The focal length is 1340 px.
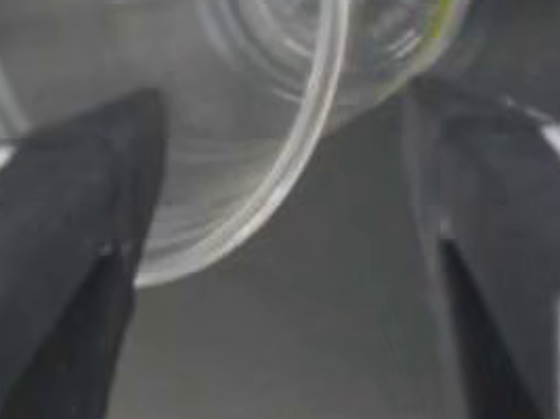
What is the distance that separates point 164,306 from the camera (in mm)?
280

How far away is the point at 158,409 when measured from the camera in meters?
0.286

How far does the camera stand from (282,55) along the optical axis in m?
0.231

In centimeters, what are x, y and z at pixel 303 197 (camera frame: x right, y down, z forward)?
(0.4, -0.2, 25.4)

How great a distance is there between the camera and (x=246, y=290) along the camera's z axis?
26.6 centimetres

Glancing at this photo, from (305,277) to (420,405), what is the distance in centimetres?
3.2

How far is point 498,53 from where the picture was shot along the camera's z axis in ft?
0.739

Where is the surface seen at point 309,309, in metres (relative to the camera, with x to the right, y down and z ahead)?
(0.006, 0.019, 0.258)

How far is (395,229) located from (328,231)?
0.015m

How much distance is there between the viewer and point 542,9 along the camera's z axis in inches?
8.63

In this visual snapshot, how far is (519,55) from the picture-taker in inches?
8.77

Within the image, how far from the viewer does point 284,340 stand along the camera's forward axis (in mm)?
262

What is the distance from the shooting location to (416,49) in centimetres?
22.7

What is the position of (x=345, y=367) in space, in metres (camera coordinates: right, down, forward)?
(0.012, 0.030, 0.255)
